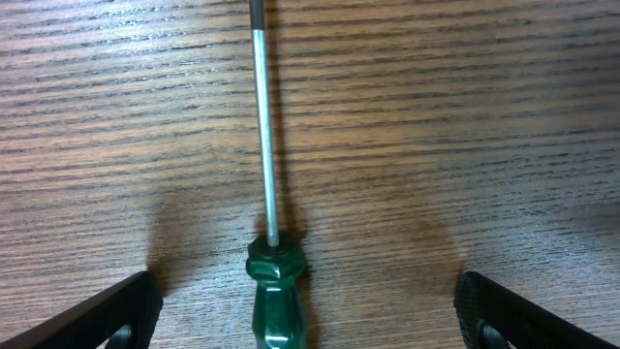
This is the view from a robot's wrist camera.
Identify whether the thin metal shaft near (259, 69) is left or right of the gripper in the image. left
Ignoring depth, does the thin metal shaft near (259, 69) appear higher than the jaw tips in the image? yes
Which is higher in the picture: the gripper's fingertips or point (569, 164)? point (569, 164)
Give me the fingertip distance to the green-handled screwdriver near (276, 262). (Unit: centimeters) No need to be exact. 2
